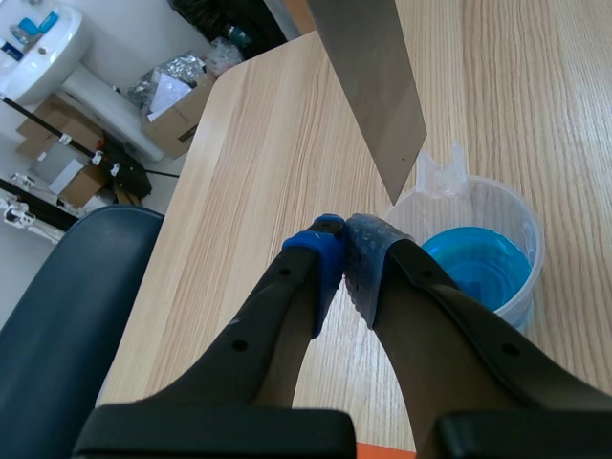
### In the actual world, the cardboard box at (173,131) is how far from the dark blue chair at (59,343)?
177.6 cm

